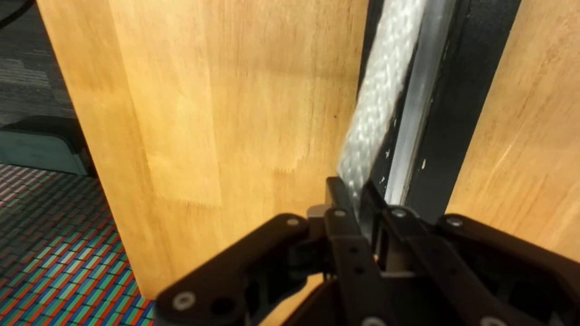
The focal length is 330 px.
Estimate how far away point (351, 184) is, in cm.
16.0
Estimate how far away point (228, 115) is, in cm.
28.3
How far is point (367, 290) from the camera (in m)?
0.079
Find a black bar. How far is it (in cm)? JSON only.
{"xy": [467, 86], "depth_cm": 17.4}
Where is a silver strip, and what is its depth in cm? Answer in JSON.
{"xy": [422, 94], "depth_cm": 18.3}
